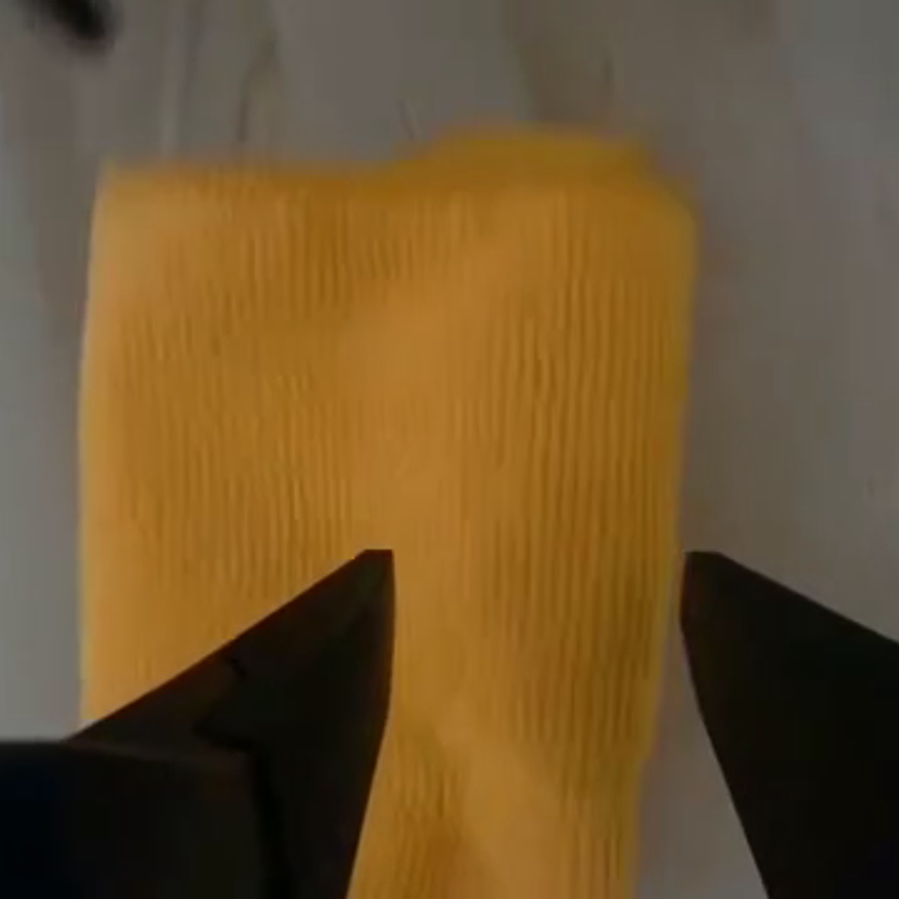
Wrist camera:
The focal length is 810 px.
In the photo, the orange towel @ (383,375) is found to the left of the gripper.
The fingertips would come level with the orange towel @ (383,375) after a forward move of 2 cm.
